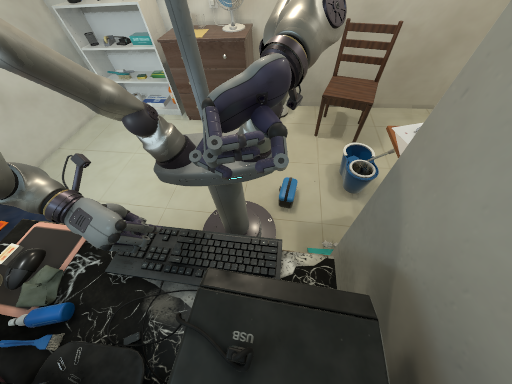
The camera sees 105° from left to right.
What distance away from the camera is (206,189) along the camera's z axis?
1726 millimetres

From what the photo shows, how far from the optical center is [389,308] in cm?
33.9

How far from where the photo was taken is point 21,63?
0.379 m

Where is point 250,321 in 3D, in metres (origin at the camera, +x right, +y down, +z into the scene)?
(-0.005, 0.117, 0.177)

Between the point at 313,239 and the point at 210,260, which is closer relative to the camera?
the point at 210,260

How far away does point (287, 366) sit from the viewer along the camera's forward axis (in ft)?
0.517

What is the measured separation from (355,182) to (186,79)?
188.1cm

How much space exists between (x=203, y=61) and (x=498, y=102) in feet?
6.970

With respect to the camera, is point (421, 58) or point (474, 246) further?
point (421, 58)

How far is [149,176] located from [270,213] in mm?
1216

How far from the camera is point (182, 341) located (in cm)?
17.2

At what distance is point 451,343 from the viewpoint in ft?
0.716

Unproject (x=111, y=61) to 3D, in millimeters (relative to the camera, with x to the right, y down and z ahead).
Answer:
(-1728, -1561, 2337)

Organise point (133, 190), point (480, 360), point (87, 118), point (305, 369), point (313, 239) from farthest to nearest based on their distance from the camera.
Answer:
1. point (87, 118)
2. point (133, 190)
3. point (313, 239)
4. point (480, 360)
5. point (305, 369)

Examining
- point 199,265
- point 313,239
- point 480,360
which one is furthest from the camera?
point 313,239

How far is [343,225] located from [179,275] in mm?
1268

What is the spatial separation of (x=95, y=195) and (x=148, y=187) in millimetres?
470

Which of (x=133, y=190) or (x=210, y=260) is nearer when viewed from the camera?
(x=210, y=260)

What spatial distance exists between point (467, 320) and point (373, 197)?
0.860 feet

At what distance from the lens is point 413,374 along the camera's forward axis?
27.1 cm

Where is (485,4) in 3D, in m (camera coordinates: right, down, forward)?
(1.847, -1.509, 1.573)

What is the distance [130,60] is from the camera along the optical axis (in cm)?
229.6

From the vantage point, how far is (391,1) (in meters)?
1.634
